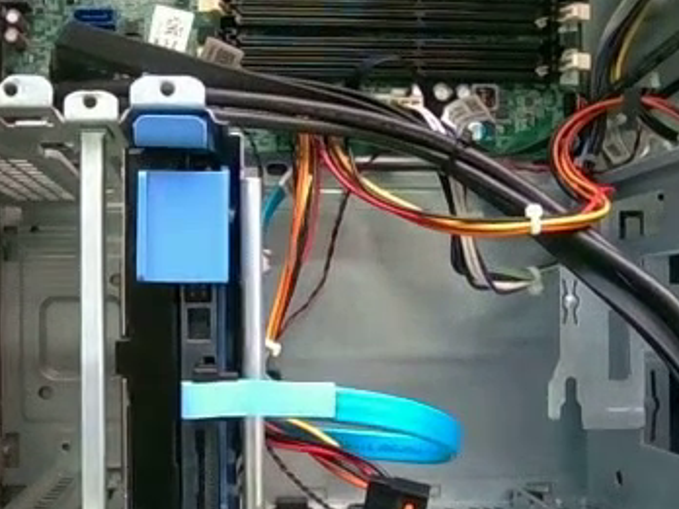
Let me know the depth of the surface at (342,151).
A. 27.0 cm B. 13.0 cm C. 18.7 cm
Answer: A
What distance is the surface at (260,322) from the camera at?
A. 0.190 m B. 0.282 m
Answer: A
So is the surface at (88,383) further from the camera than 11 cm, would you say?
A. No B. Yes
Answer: B
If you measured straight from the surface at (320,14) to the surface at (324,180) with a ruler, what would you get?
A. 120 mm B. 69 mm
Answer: B
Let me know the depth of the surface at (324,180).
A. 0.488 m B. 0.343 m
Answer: B
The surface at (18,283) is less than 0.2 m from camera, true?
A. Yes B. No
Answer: B
